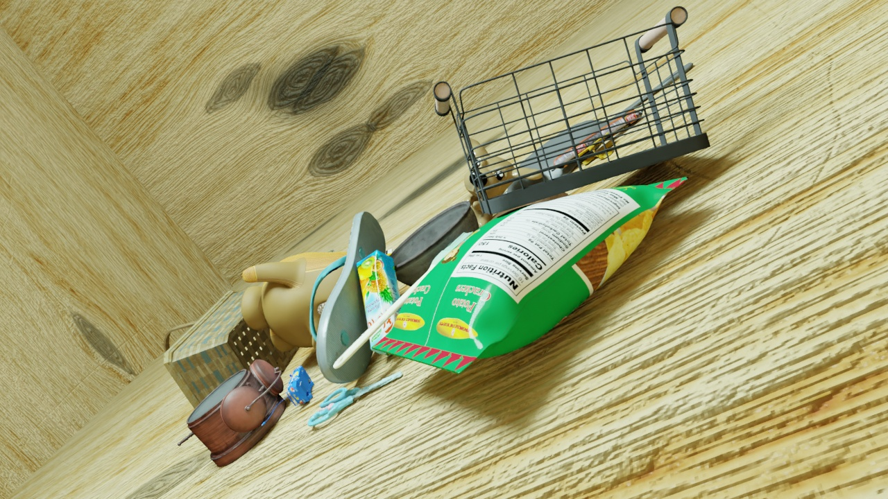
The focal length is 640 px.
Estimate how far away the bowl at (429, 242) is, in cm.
85.0
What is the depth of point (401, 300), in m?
0.708
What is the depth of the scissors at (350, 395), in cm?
70.1
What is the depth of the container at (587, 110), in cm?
63.6
